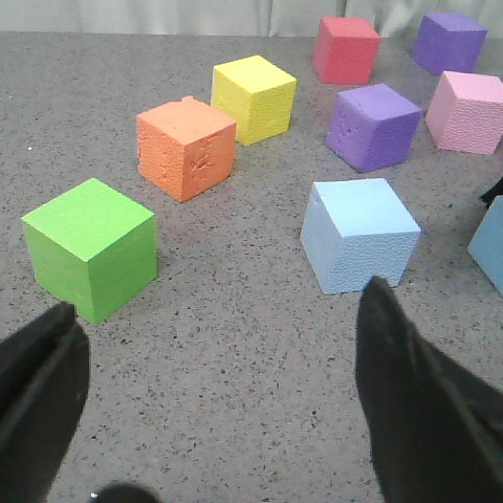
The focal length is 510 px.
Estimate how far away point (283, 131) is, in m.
0.550
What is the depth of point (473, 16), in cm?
78.9
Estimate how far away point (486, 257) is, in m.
0.410
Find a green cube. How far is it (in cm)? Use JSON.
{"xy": [92, 236], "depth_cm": 32.1}
